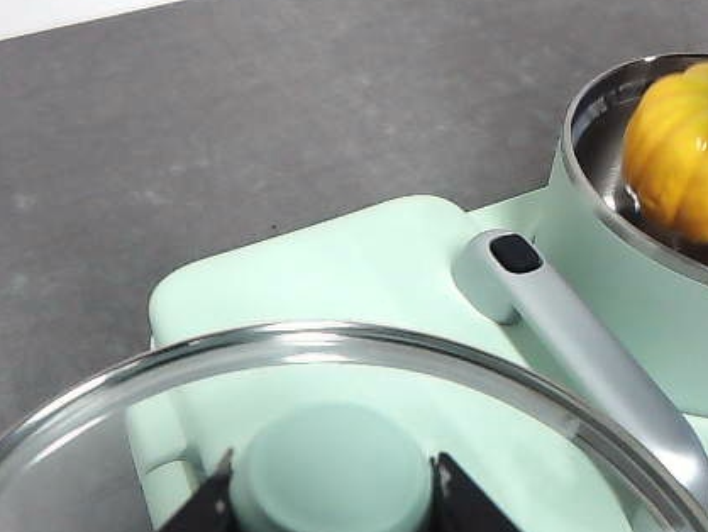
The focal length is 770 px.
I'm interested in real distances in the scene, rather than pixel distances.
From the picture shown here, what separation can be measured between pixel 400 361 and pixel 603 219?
16.5cm

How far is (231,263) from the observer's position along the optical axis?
358 millimetres

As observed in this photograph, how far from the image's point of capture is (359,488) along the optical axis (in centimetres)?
10.1

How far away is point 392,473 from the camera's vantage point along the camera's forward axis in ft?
0.342

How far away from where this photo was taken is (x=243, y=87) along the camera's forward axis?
59.6 cm

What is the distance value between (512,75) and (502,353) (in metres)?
0.351

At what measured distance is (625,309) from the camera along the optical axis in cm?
32.8

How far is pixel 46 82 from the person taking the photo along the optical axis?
590mm

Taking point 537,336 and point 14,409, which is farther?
point 14,409

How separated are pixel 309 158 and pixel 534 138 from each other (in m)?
0.165

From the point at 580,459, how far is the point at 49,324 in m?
0.352

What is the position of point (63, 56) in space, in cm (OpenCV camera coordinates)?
(-23.0, -16.5, 61.4)

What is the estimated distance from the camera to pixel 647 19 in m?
0.678

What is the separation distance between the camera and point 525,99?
0.598m

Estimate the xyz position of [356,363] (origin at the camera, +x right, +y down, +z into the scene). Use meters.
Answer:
(0.001, 0.024, 0.185)

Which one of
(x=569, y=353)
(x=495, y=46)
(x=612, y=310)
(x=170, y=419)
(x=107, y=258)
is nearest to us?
(x=170, y=419)

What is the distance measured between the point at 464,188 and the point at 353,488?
441 millimetres

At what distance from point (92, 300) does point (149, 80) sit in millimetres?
218

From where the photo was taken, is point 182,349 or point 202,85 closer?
point 182,349

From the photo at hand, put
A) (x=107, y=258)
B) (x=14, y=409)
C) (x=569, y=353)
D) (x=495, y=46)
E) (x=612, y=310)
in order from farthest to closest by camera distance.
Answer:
1. (x=495, y=46)
2. (x=107, y=258)
3. (x=14, y=409)
4. (x=612, y=310)
5. (x=569, y=353)

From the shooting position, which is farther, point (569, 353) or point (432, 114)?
point (432, 114)

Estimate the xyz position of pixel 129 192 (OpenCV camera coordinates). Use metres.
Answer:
(-0.150, -0.049, 0.515)

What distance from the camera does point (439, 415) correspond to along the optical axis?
179 mm
